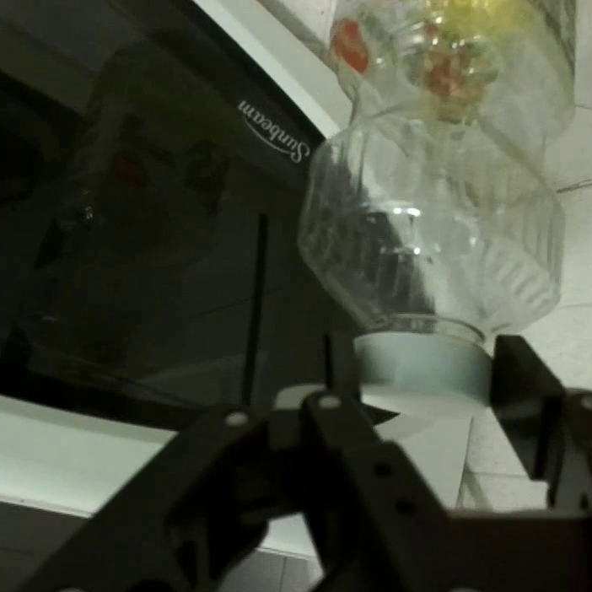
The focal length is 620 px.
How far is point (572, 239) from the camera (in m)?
0.396
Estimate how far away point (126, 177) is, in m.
0.236
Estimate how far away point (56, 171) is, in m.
0.216
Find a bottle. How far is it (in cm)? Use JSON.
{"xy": [433, 217], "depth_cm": 15.6}
